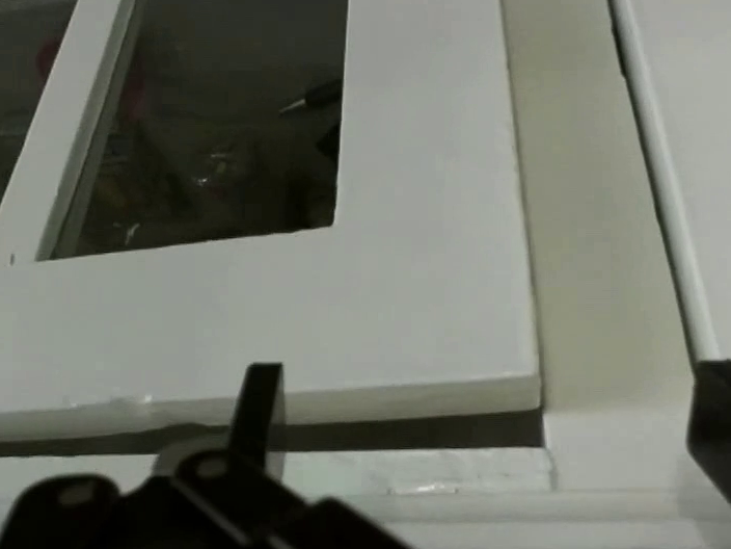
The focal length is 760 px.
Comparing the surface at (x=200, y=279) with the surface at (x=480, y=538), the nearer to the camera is the surface at (x=480, y=538).
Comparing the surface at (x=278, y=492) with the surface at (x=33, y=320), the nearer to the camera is the surface at (x=278, y=492).
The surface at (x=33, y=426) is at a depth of 0.241 metres.
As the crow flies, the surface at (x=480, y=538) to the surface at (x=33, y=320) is 0.161 metres.
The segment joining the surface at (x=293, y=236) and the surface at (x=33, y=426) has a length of 0.103 metres.
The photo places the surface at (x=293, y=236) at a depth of 0.254 metres.
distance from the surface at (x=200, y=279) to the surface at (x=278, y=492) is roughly 0.153 metres
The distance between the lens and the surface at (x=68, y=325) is 0.252 metres.
